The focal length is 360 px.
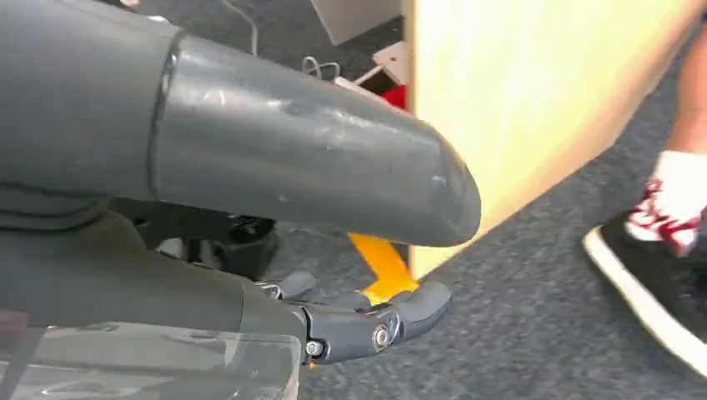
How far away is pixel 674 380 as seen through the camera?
0.578m

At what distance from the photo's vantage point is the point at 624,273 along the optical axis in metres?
0.629

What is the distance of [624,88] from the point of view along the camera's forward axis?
24.64 inches

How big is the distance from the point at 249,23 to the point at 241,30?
1.60 inches

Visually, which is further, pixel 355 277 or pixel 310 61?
pixel 310 61

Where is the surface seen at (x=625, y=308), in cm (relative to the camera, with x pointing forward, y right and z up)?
(64.5, 49.1, -19.2)

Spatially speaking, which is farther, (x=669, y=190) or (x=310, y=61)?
(x=310, y=61)

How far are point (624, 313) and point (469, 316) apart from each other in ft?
0.891

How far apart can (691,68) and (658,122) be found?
389 mm

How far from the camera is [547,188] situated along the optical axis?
795 millimetres

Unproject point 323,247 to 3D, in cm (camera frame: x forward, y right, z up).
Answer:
(79.0, -6.6, -9.9)

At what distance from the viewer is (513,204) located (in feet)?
2.424

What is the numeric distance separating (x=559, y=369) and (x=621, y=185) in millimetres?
444

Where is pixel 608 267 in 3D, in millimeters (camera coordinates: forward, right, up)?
(659, 469, -119)

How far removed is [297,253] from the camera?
2.603 feet

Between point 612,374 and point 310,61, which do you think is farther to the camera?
point 310,61

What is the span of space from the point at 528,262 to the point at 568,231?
4.60 inches

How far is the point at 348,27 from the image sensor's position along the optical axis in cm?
112.5

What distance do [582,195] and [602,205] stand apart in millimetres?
43

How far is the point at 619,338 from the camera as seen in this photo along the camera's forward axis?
0.619m

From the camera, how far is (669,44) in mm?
587
